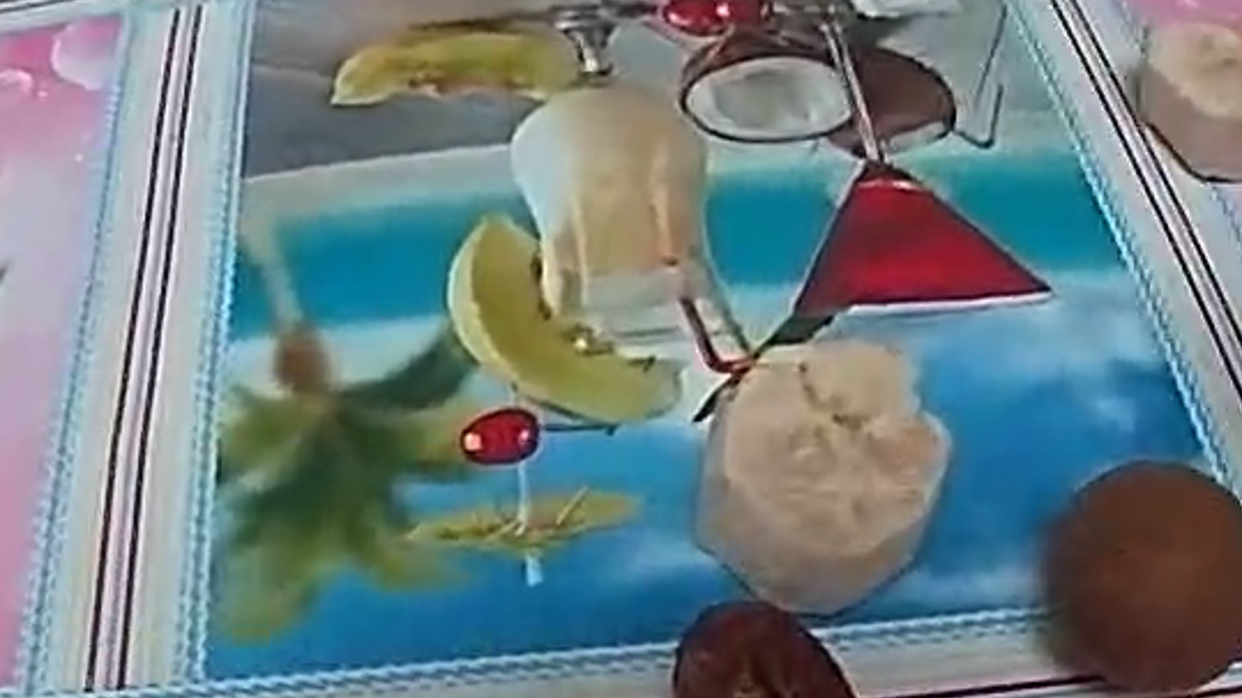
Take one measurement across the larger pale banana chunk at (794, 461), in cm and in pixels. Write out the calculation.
Actual span: about 2.6 cm
Edges: (701, 424), (932, 516)
Span in pixels = sqrt((932 - 701)^2 + (516 - 424)^2) = 249 px
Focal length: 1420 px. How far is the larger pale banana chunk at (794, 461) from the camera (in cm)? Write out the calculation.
Distance from the camera = focal length * actual span / span in pixels = 1420 * 2.6 / 249 = 14.8 cm
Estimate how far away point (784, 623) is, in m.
0.138
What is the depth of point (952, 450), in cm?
16.6
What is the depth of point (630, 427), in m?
0.170
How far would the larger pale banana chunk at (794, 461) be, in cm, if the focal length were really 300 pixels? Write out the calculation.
Distance from the camera = focal length * actual span / span in pixels = 300 * 2.6 / 249 = 3.1 cm
